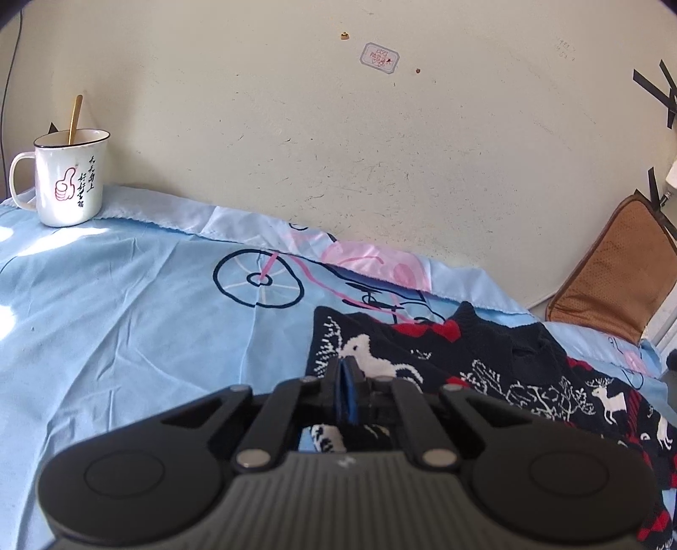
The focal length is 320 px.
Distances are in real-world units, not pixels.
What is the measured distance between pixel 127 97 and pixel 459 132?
36.0 cm

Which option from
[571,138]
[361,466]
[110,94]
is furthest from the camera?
[571,138]

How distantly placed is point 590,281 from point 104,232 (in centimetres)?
60.0

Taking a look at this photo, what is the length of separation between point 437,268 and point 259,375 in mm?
242

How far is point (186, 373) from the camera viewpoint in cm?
15.7

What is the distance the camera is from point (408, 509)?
0.145 ft

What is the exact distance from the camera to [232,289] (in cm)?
23.1

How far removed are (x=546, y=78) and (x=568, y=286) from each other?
28.8 centimetres

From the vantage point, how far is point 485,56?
0.742ft

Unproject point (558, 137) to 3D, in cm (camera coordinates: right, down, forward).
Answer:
(24.5, -17.8, 27.0)

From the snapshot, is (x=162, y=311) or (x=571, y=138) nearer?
(x=162, y=311)

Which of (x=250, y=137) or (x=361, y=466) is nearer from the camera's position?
(x=361, y=466)

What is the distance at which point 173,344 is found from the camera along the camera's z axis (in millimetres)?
168

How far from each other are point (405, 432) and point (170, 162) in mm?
343

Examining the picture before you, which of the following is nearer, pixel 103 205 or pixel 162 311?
pixel 162 311

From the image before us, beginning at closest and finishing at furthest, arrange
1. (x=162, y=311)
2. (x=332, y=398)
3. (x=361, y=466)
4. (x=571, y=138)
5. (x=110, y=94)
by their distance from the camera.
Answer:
1. (x=361, y=466)
2. (x=332, y=398)
3. (x=162, y=311)
4. (x=110, y=94)
5. (x=571, y=138)

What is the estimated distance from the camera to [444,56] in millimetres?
231

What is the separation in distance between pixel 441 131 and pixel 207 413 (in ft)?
1.015

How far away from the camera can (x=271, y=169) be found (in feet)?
0.978

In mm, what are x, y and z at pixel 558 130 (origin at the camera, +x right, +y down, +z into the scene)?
(243, -184, 264)

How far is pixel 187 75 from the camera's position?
23.1 centimetres

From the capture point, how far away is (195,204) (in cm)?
30.2

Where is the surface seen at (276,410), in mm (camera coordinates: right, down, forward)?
(-19, 32, 80)
